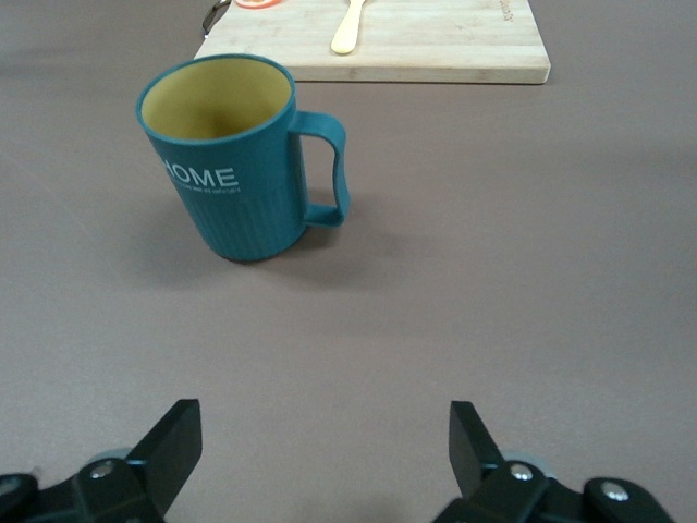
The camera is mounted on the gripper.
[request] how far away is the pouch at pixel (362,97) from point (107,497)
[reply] Not in the image.
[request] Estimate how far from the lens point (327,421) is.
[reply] 0.213 m.
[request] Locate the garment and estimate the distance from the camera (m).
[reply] Not in the image.
